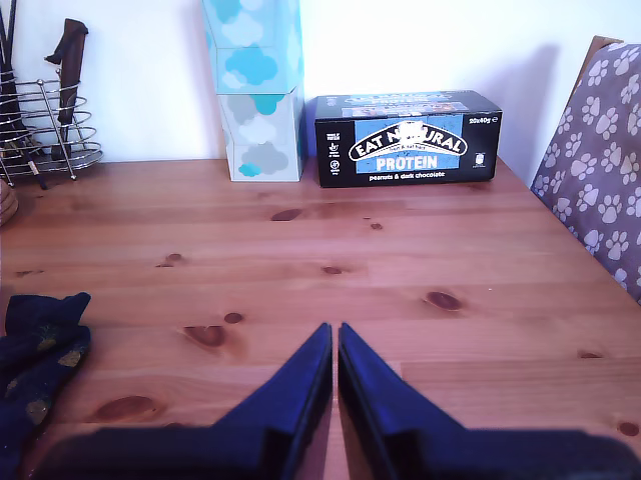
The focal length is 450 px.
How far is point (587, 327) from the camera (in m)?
0.35
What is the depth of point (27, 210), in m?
0.59
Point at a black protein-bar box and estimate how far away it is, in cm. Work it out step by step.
Position in the image: (431, 137)
Edges: (316, 142), (497, 134)
Apparent size = √((497 - 316)² + (142 - 134)²) = 181 px
Actual size ≈ 22.9 cm
Distance = focal length × actual size / apparent size = 450 × 22.9 / 181 = 56.9 cm
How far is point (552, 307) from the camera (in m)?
0.37
